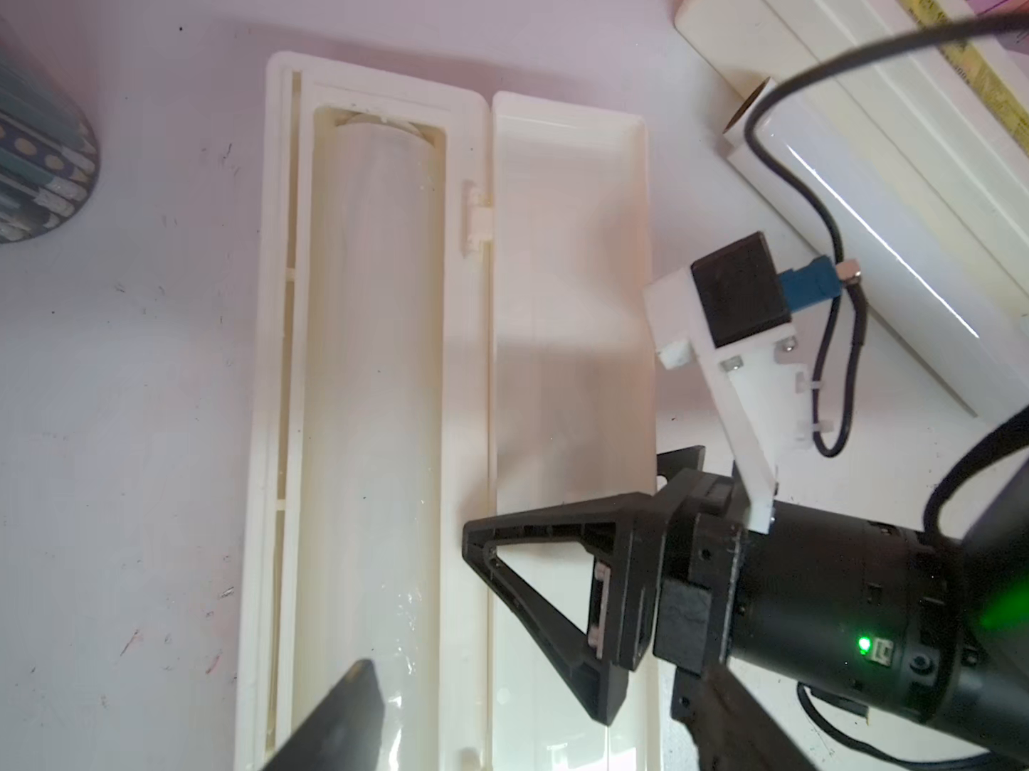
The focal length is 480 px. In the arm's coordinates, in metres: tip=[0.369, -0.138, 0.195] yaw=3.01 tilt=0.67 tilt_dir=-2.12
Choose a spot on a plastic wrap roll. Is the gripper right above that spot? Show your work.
Plastic wrap roll: pixel (371, 413)
Going straight down, the gripper lands at: (451, 584)
Error right in the picture ≈ -0.035 m
Error up in the picture ≈ 0.067 m
Picture right, in the arm's axes = (cos(yaw), sin(yaw)) = (cos(3.01), sin(3.01)) = (-0.991, 0.131)
Picture up, in the arm's axes = (-sin(yaw), cos(yaw)) = (-0.131, -0.991)
Move = error right × picture right + error up × picture up = -0.035 × (-0.991, 0.131) + 0.067 × (-0.131, -0.991) = (0.026, -0.071) m
Goal = tip + move = (0.369, -0.138) + (0.026, -0.071) = (0.395, -0.209) m
Length of the move = √(0.026² + (-0.071)²) = 0.076 m
Lined up (within 0.02 m)? 0.076 ≥ 0.02, so no
